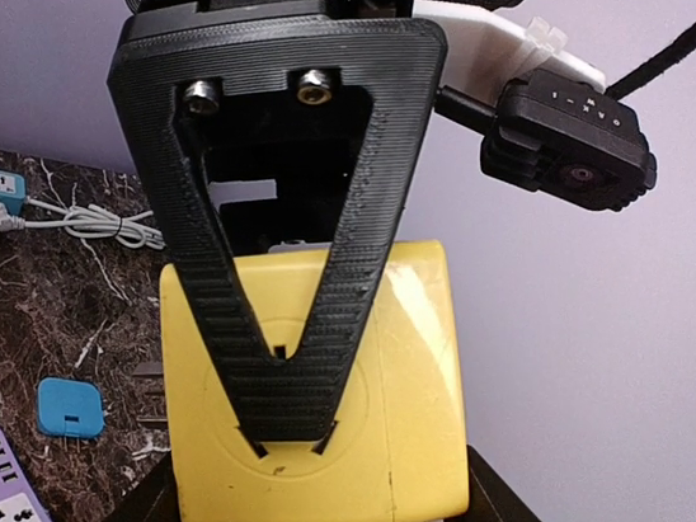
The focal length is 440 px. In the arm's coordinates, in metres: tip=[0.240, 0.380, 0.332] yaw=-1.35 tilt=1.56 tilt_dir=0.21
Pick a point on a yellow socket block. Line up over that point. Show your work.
Yellow socket block: at (417, 375)
Going straight down, the gripper lands at: (323, 470)
Error right in the image: about -0.007 m, after correcting for the viewing angle (in raw pixels, the point is right of the landing spot)
Error up in the image: about -0.002 m
Image right, in the arm's axes = (cos(yaw), sin(yaw)) = (cos(-1.35), sin(-1.35)) = (0.219, -0.976)
Image up, in the arm's axes = (-sin(yaw), cos(yaw)) = (0.976, 0.219)
Move = error right * image right + error up * image up = -0.007 * (0.219, -0.976) + (-0.002) * (0.976, 0.219) = (-0.003, 0.006) m
Target = tip + move = (0.240, 0.380) + (-0.003, 0.006) = (0.237, 0.386) m
Distance to move = sqrt((-0.003)^2 + 0.006^2) = 0.007 m
Lined up already (within 0.02 m)? 0.007 < 0.02, so yes
